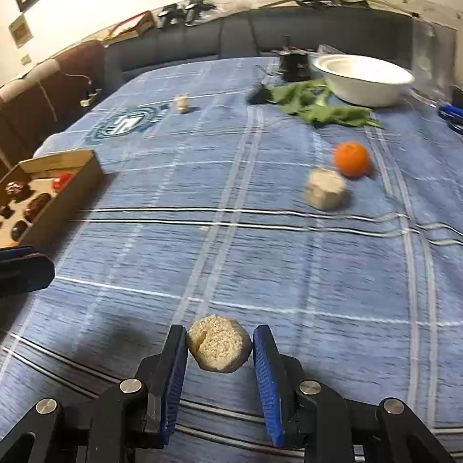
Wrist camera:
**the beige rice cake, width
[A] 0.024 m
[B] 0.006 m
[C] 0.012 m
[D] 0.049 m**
A

